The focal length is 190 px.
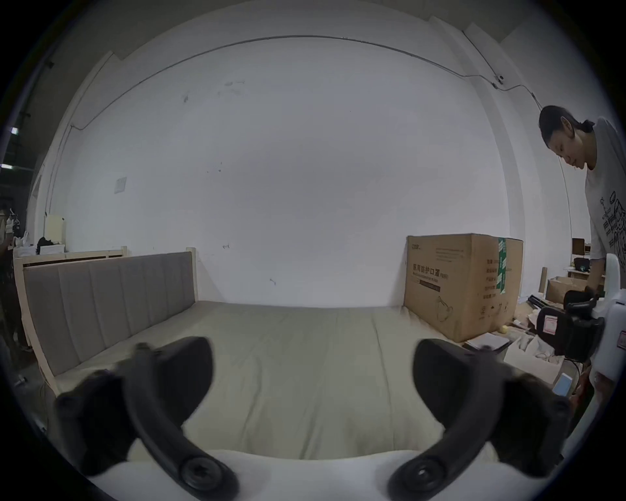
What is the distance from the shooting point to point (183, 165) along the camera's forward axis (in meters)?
1.141

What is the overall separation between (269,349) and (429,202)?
4.578 ft

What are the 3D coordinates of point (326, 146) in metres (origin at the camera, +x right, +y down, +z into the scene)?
(0.093, -0.732, 1.162)

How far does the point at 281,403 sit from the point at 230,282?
3.190 ft

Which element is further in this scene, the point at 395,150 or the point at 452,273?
the point at 395,150

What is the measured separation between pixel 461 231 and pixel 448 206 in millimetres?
240

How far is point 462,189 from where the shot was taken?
1.178 m

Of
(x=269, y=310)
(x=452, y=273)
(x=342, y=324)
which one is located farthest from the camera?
(x=269, y=310)

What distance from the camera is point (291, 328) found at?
2.809ft

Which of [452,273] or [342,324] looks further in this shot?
[342,324]

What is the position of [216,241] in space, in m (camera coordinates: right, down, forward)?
(-0.673, -0.066, 1.179)

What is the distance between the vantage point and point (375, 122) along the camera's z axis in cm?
115.4

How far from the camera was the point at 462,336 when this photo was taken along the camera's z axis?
61.0 centimetres

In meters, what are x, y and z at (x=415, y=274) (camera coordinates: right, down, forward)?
(0.666, 0.149, 1.090)

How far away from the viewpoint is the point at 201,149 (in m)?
1.141

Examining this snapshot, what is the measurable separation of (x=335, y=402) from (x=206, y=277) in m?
1.168

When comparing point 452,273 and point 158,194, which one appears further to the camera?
point 158,194

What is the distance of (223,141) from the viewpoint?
1.144m

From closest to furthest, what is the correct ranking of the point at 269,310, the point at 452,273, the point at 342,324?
the point at 452,273 → the point at 342,324 → the point at 269,310

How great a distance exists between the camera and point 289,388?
44.0 centimetres

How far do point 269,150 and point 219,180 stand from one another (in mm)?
417

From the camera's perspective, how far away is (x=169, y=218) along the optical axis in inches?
45.53

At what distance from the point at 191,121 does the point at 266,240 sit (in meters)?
1.310
